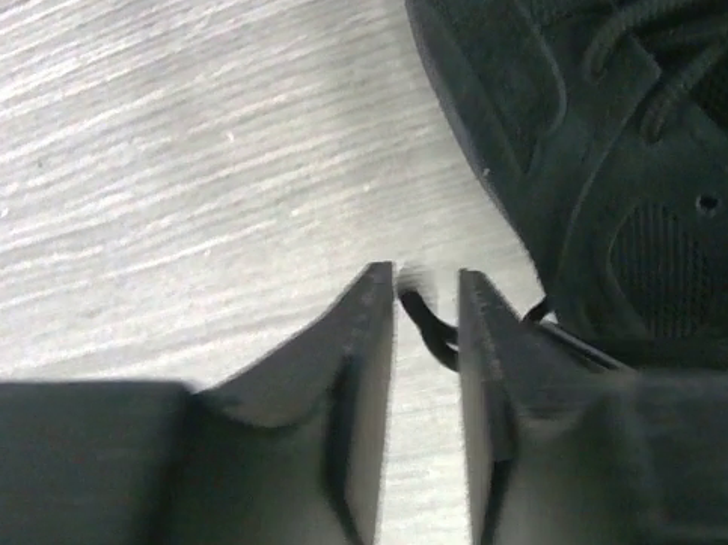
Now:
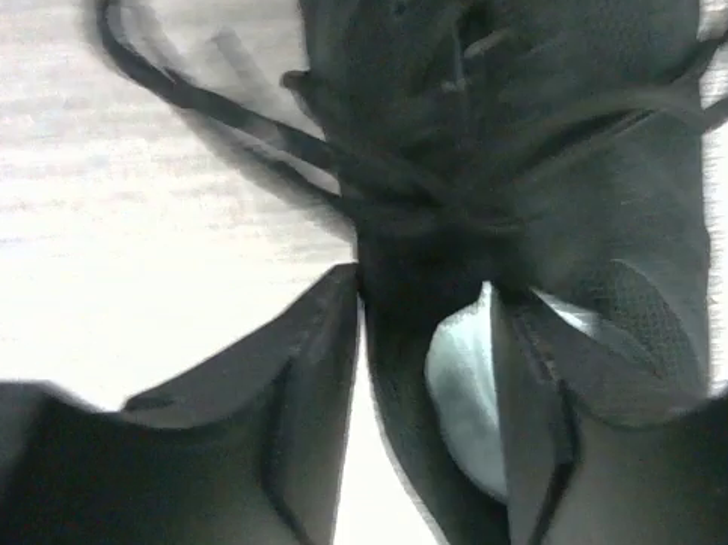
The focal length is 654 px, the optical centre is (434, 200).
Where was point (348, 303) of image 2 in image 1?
on the gripper
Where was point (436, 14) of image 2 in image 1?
moved
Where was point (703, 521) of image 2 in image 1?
on the gripper
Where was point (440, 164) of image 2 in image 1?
moved
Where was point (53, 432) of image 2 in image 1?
on the gripper
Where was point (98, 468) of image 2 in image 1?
on the gripper
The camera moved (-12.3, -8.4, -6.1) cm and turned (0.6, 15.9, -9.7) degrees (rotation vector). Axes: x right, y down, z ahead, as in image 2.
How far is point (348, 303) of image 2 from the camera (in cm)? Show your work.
In image 1: it moves with the camera, so can't triangulate
Depth by eye: about 13.1 cm
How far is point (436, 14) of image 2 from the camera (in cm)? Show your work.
In image 1: it moved, so can't triangulate
Depth by eye: about 13.0 cm
